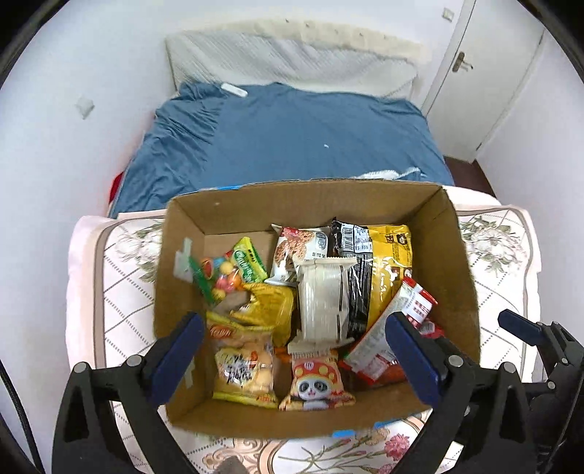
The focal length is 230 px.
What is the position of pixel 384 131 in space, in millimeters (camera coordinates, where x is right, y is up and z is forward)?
(437, 549, 915)

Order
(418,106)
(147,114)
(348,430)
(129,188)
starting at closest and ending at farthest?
1. (348,430)
2. (129,188)
3. (147,114)
4. (418,106)

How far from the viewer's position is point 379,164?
828mm

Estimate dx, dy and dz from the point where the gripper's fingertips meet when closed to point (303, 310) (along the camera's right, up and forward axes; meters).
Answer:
(0.012, -0.033, 0.103)

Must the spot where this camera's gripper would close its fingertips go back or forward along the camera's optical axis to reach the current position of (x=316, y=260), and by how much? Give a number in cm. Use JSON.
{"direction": "forward", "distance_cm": 12.6}

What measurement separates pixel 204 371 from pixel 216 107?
1126mm

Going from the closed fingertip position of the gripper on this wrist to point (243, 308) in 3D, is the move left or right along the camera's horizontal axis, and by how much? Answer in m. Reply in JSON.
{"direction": "left", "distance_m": 0.058}

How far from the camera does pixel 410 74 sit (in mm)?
883

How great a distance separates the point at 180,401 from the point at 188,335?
166 mm

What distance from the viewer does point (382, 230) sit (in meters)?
0.29

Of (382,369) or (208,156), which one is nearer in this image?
(382,369)

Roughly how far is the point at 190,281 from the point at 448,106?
183.6cm

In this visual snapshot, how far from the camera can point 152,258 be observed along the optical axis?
27.9cm

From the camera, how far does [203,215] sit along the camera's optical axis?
258 millimetres

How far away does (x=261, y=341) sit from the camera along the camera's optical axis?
23.7 cm

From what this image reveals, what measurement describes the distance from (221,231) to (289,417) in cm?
25.2

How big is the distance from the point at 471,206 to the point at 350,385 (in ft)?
1.28

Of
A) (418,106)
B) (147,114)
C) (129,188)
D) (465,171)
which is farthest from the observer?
(465,171)

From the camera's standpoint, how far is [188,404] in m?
0.19

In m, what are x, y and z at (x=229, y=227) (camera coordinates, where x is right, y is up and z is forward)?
(-0.086, 0.026, 0.294)

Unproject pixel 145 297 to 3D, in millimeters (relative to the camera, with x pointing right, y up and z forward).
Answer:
(-215, -74, 271)

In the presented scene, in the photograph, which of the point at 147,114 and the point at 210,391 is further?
the point at 147,114

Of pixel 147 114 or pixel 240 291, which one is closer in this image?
pixel 240 291

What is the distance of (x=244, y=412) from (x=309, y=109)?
1.14 m

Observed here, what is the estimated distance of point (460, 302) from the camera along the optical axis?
20.6 centimetres

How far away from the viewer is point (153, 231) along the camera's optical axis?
28.9cm

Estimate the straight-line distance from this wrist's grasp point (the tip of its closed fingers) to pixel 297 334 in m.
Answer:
0.14
